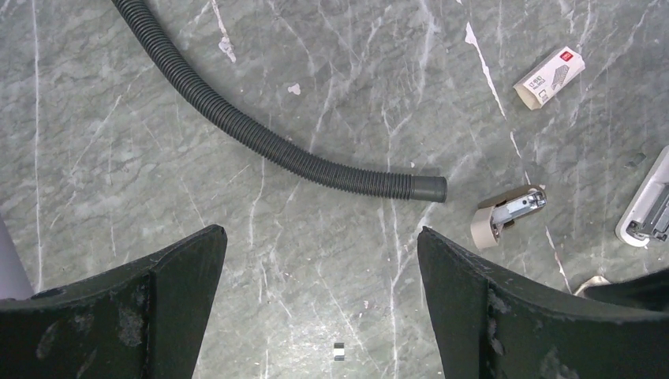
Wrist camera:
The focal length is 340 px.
The small labelled box near (551, 75) lies to the gripper's right.
To center on the black corrugated hose near (394, 185), the arm must translate right.
The small labelled box near (551, 75) lies ahead of the gripper tips, along the gripper axis, by 19.8 cm.
